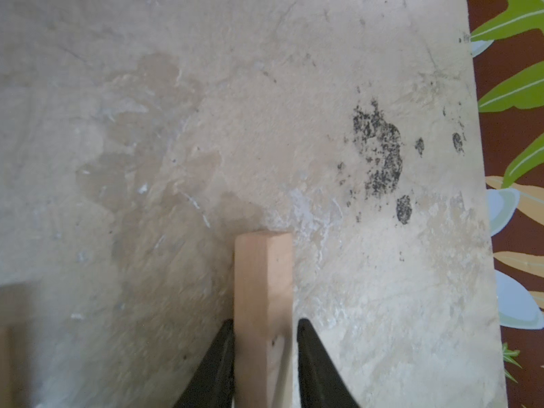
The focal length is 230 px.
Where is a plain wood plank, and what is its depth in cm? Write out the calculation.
Position in the image: (263, 386)
Edges: (233, 319), (292, 319)
Size in the image = 292 − 233 = 59 px
Physical size ≈ 2.2 cm
Depth = focal length × physical size ÷ size in the image = 230 × 2.2 ÷ 59 = 8.6 cm
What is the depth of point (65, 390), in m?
0.070
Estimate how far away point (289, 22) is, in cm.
11.7
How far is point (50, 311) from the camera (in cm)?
7.0
